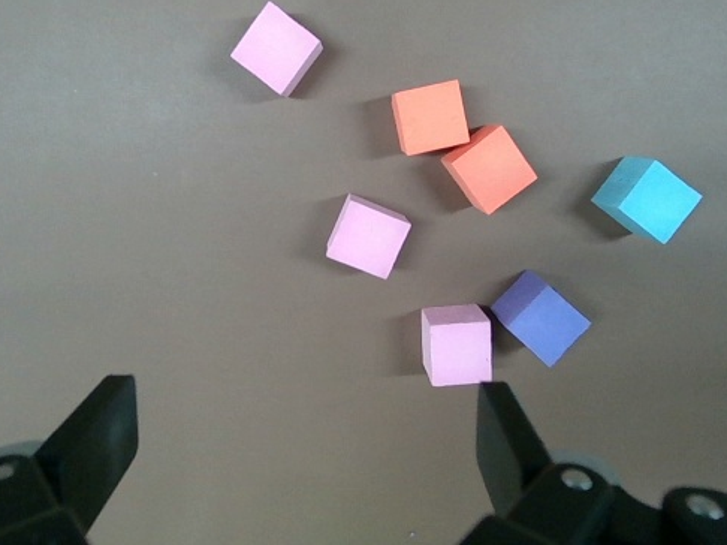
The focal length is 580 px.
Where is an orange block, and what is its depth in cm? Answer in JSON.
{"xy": [491, 169], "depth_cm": 55.0}
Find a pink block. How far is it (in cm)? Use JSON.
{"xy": [277, 50], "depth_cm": 53.3}
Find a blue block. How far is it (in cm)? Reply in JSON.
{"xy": [643, 193], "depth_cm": 55.5}
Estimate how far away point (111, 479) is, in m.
0.134
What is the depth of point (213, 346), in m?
0.626
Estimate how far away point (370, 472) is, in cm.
64.5
